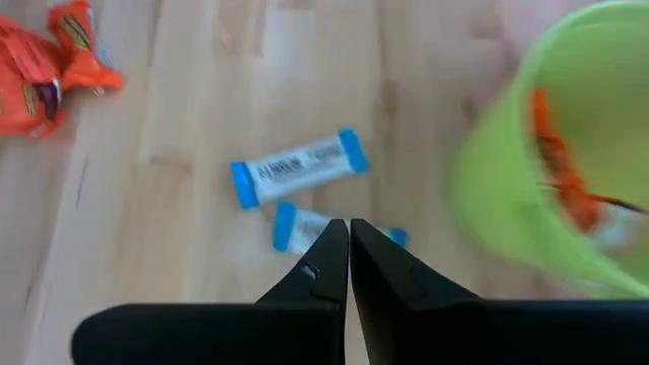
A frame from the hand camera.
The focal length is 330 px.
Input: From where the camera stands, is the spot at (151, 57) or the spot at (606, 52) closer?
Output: the spot at (606, 52)
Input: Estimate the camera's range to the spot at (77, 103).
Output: 24.9 centimetres
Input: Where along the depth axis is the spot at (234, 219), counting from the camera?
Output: 23.6 centimetres
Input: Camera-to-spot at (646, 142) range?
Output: 21.0 centimetres
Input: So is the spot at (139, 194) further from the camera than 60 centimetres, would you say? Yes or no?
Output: no
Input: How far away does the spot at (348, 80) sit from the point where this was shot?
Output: 27.0 centimetres
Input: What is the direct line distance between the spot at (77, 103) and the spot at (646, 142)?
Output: 39.7 centimetres
